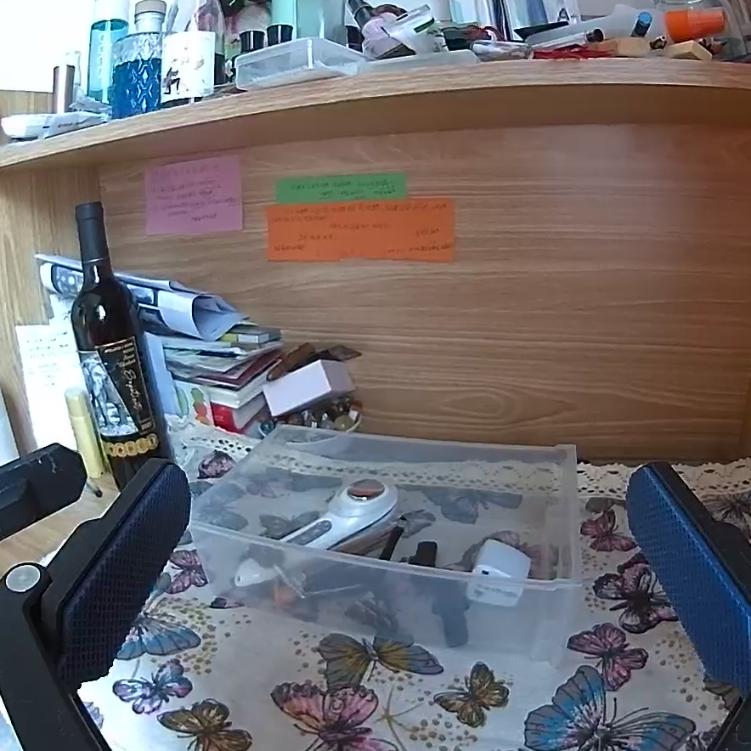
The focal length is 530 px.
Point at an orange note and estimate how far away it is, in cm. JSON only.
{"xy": [365, 228], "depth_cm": 52.6}
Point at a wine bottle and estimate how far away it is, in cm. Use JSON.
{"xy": [105, 324], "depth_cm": 41.9}
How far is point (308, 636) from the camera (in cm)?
29.3
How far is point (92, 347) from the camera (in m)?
0.415
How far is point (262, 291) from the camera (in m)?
0.576
